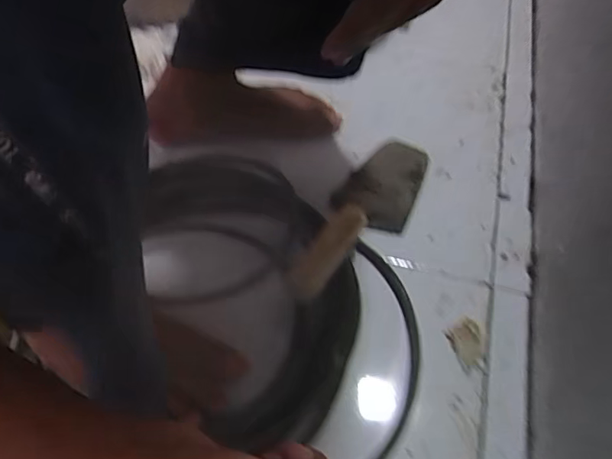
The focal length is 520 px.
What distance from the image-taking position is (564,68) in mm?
740

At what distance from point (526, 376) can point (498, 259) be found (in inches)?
5.42

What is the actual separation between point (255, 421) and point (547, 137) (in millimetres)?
502

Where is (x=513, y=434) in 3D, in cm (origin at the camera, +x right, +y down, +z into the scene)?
(18.5, 18.4, 46.6)

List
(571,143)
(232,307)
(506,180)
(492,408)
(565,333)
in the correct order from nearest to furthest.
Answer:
(565,333) → (492,408) → (232,307) → (571,143) → (506,180)

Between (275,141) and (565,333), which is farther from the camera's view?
(275,141)

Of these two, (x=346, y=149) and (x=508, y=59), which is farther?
(x=508, y=59)

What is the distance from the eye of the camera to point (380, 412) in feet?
1.54

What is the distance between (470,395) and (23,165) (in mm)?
433

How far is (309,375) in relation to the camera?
47.5 cm

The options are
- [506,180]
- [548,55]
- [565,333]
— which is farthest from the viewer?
[548,55]

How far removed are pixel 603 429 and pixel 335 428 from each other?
0.769ft

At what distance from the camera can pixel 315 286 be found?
0.49 metres

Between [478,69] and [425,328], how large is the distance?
48.2 cm

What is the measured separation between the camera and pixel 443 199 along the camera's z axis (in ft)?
2.09

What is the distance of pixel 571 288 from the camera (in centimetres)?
43.0

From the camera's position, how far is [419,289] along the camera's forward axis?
0.55 m

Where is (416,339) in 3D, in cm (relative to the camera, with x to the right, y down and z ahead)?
(10.9, 10.8, 51.0)

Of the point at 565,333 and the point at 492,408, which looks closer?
the point at 565,333

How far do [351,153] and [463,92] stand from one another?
23.1 centimetres

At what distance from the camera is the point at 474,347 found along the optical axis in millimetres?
509

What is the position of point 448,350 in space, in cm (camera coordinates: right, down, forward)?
(14.0, 11.9, 51.4)

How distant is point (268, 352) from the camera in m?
0.49
